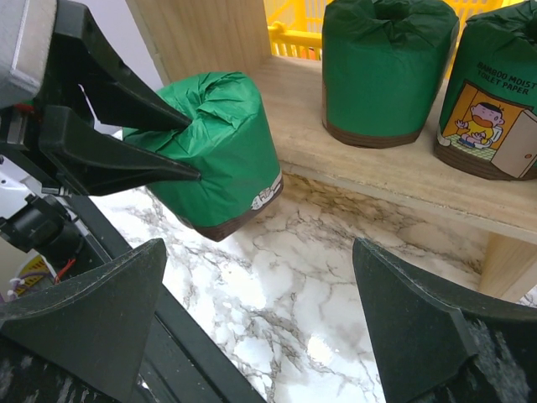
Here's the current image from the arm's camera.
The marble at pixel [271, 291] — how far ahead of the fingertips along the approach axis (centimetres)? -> 13.6 centimeters
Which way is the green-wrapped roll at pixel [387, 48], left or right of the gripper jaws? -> Right
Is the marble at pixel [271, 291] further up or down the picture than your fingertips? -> Down
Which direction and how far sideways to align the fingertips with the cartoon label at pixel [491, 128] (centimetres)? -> Right: 18.4 centimeters
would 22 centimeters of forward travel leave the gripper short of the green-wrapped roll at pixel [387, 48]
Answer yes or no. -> No
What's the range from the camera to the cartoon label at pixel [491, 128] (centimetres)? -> 26.2 centimeters
